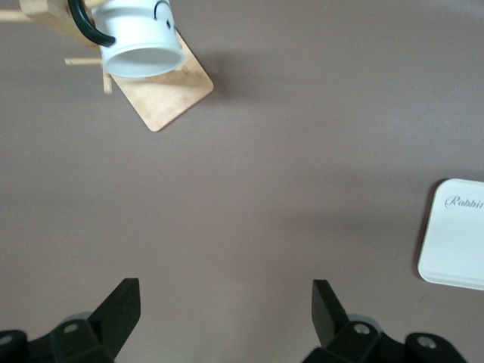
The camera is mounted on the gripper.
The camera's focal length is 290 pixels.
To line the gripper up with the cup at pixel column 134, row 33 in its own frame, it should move 105 millimeters to the left and 208 millimeters up.
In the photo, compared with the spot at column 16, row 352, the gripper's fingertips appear higher.
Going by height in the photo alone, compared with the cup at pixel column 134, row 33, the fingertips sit lower.
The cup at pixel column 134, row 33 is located 282 millimeters from the end effector's fingertips.
